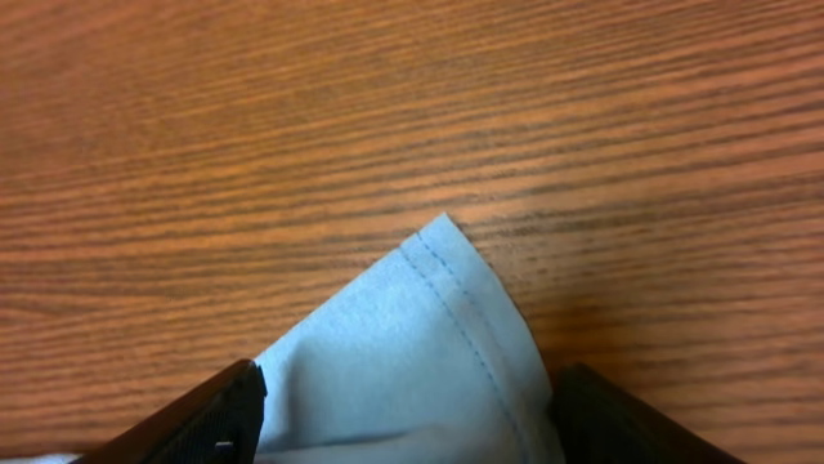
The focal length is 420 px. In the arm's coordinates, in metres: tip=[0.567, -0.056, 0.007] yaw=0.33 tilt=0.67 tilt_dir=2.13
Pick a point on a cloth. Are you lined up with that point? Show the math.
Cloth: at (407, 382)
Spot straight below the gripper: (416, 377)
Offset right in the image ≈ -0.003 m
Offset up in the image ≈ -0.001 m
Image right, in the arm's axes = (cos(yaw), sin(yaw)) = (cos(0.33), sin(0.33)) = (0.946, 0.324)
Image up, in the arm's axes = (-sin(yaw), cos(yaw)) = (-0.324, 0.946)
Move = offset right × image right + offset up × image up = -0.003 × (0.946, 0.324) + (-0.001) × (-0.324, 0.946) = (-0.003, -0.002) m
Goal = tip + move = (0.567, -0.056) + (-0.003, -0.002) = (0.564, -0.058) m
Distance to move = √((-0.003)² + (-0.002)²) = 0.004 m
Lined up (within 0.02 m)? 0.004 < 0.02, so yes
